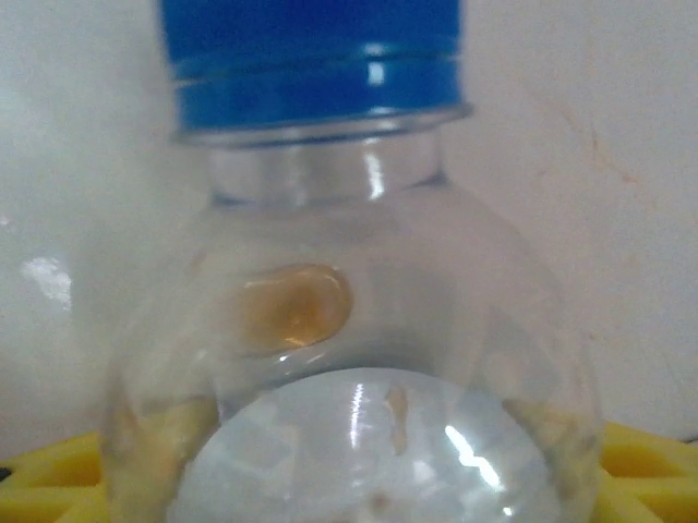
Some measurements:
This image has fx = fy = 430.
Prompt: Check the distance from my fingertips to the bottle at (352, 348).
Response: 16 millimetres

